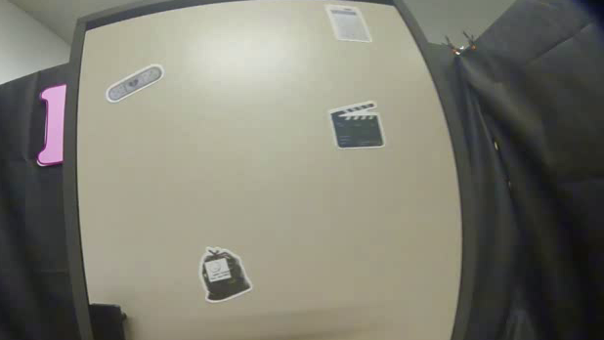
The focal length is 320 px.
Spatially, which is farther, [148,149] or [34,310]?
[34,310]

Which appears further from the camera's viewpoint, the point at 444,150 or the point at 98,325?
the point at 444,150

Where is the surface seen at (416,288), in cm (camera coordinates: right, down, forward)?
(10.7, 10.7, 24.4)

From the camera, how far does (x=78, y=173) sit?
22.3 centimetres

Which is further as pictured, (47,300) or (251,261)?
(47,300)

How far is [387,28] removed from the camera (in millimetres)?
282

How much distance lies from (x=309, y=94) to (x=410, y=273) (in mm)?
187

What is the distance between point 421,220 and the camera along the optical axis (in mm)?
252

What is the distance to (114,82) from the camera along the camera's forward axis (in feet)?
0.793

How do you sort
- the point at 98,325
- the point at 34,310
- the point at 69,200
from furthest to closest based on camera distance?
the point at 34,310 > the point at 69,200 > the point at 98,325

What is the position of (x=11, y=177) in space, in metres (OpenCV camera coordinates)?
(-0.859, -0.025, 0.645)

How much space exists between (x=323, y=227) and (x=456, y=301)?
0.157 m

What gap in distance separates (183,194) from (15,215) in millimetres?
831

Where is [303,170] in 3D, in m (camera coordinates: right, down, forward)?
(0.001, 0.000, 0.248)

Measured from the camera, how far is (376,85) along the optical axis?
0.268 m

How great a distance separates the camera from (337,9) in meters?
0.281

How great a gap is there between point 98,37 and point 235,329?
13.73 inches

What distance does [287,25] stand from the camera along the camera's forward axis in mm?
271

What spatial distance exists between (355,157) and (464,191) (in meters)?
0.109

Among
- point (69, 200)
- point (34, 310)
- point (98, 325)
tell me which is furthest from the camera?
point (34, 310)

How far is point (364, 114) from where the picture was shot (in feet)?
0.859

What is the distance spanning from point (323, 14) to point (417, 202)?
0.213 metres

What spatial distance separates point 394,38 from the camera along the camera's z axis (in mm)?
280
